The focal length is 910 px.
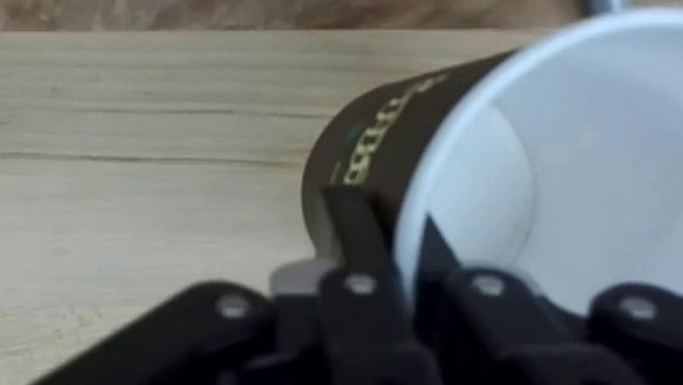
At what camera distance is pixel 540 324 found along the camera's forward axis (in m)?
0.124

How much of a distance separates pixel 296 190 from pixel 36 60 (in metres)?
0.087

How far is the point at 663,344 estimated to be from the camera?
12.3 centimetres

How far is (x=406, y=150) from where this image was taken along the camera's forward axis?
0.162m

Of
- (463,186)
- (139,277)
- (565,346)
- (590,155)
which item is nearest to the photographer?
(565,346)

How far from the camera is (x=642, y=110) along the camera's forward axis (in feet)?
0.677

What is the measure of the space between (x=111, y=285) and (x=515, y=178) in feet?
0.409

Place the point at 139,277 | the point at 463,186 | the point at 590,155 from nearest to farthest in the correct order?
the point at 590,155
the point at 463,186
the point at 139,277

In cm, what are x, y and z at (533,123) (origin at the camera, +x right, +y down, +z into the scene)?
(4.9, -1.8, 24.5)

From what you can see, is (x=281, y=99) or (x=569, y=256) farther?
(x=281, y=99)

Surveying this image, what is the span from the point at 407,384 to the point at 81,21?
0.189m

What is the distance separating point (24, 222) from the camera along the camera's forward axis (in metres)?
0.270

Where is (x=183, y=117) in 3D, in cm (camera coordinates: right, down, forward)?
(-4.7, -2.2, 26.8)

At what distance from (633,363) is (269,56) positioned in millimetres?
165

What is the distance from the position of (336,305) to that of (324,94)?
155 millimetres

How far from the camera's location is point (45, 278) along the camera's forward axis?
275mm

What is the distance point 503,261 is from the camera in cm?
26.5

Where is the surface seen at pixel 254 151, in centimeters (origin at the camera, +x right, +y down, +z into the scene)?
(-2.6, -1.2, 27.4)

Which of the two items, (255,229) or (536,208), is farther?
(255,229)

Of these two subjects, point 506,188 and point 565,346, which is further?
point 506,188

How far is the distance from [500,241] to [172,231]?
9.6 cm

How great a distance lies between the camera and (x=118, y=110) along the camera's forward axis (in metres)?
0.264

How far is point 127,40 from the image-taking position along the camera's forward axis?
259 mm
